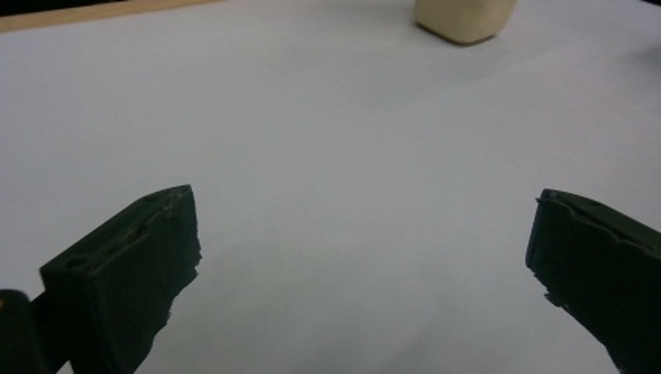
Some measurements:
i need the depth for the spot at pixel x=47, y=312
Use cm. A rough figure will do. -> 6 cm.
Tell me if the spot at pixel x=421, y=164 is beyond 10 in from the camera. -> No.
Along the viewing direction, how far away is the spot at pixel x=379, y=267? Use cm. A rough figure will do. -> 17 cm.
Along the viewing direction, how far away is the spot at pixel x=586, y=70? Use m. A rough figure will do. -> 0.33 m.
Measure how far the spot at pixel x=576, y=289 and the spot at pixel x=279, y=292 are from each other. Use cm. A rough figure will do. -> 11 cm.
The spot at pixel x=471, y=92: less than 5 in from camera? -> No.
